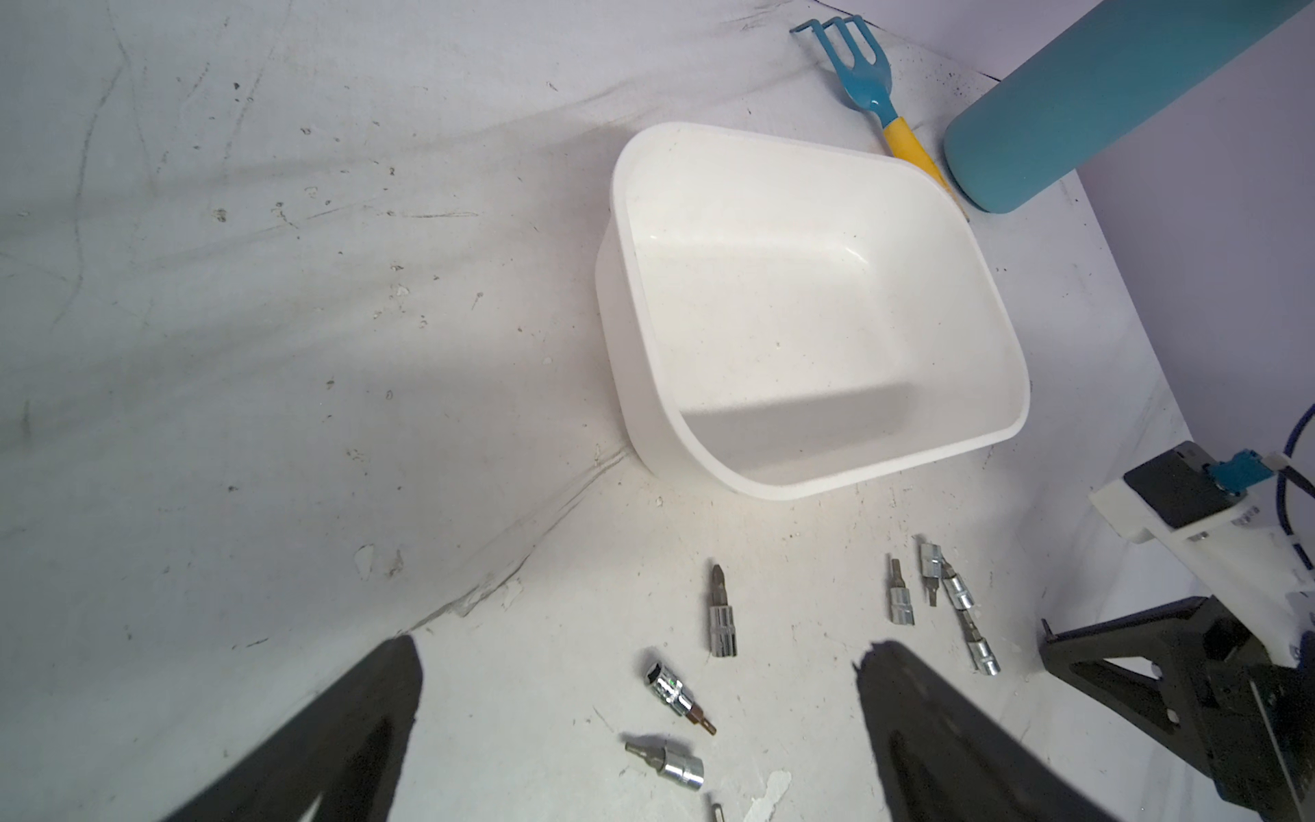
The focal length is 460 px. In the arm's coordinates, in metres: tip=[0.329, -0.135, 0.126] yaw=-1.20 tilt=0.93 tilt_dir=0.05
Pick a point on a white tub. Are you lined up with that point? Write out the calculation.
White tub: pixel (815, 352)
Going straight down, the gripper lands at: (543, 637)
Error right in the picture: about 0.158 m
Error up in the picture: about 0.151 m
Picture right, in the arm's axes = (cos(yaw), sin(yaw)) = (cos(-1.20), sin(-1.20)) = (0.362, -0.932)
Picture up, in the arm's axes = (-sin(yaw), cos(yaw)) = (0.932, 0.362)
Move = error right * picture right + error up * picture up = 0.158 * (0.362, -0.932) + 0.151 * (0.932, 0.362) = (0.198, -0.093) m
Target = tip + move = (0.329, -0.135) + (0.198, -0.093) = (0.527, -0.228) m
Distance to move = sqrt(0.198^2 + (-0.093)^2) = 0.219 m
Lined up (within 0.02 m)? 0.219 >= 0.02, so no
